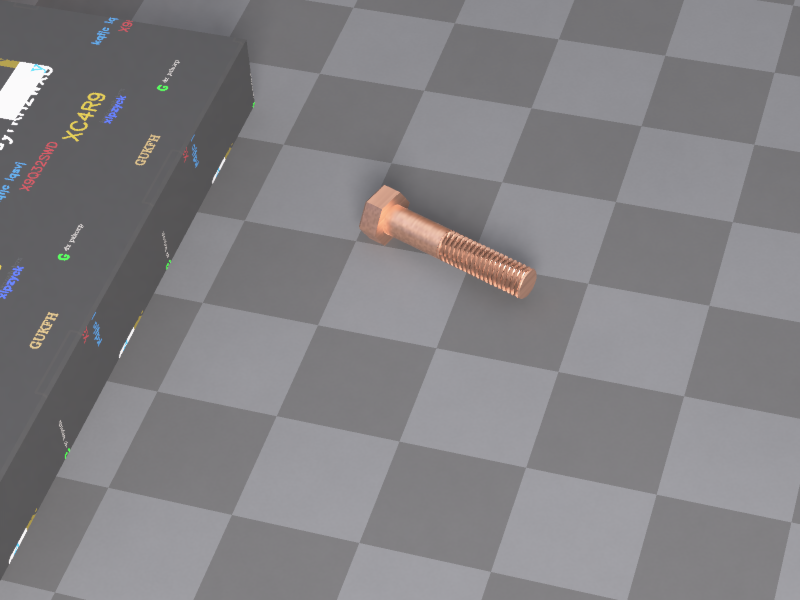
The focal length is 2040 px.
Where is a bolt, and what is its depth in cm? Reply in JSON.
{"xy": [442, 243], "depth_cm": 49.1}
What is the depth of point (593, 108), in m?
0.54
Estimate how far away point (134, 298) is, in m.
0.48
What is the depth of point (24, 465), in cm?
43.9
